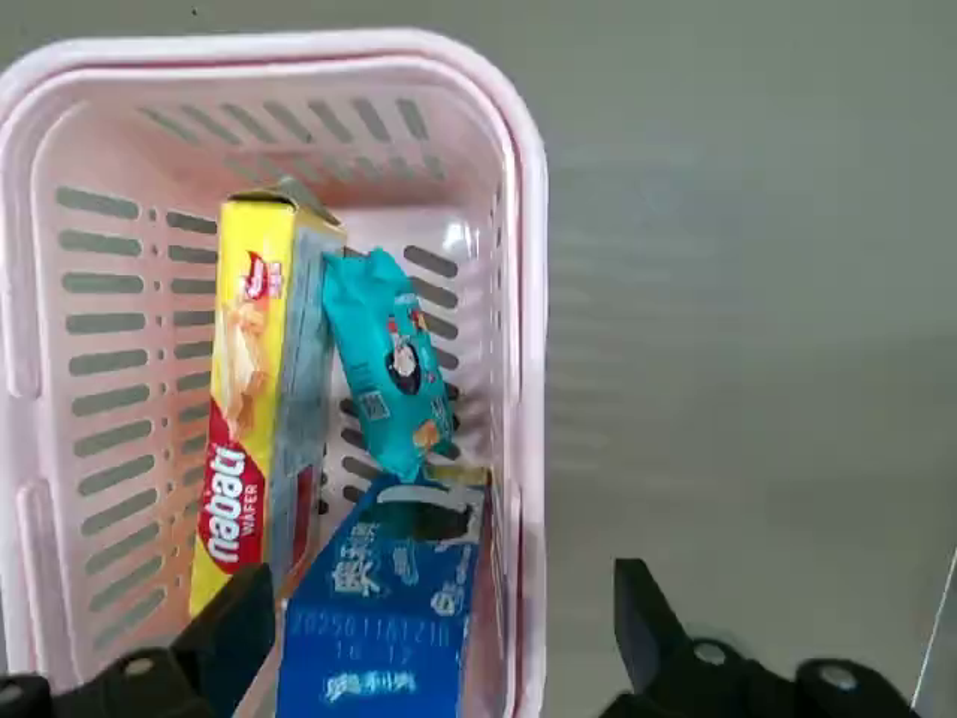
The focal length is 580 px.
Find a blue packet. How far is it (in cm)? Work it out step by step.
Position in the image: (370, 302)
Edges: (356, 255), (421, 464)
Apparent span = √((421 − 356)² + (464 − 255)²) = 219 px
Real span ≈ 11.7 cm
Depth = focal length × real span / apparent span = 580 × 11.7 / 219 = 31.0 cm
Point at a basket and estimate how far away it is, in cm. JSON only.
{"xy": [127, 135], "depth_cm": 23.1}
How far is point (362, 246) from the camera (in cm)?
34.4
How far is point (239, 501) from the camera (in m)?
0.26
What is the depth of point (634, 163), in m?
0.33
